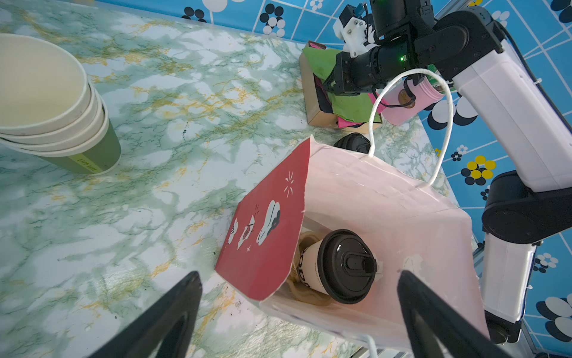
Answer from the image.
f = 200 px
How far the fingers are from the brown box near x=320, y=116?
About 16.3 inches.
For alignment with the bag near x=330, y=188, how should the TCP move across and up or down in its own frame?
The gripper should go 1.7 inches right and 1.9 inches down.
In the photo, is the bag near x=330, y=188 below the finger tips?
No.
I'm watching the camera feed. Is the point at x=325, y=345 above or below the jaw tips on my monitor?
The point at x=325, y=345 appears below the jaw tips in the photo.
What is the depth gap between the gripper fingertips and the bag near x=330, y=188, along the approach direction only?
It's 6.0 inches.
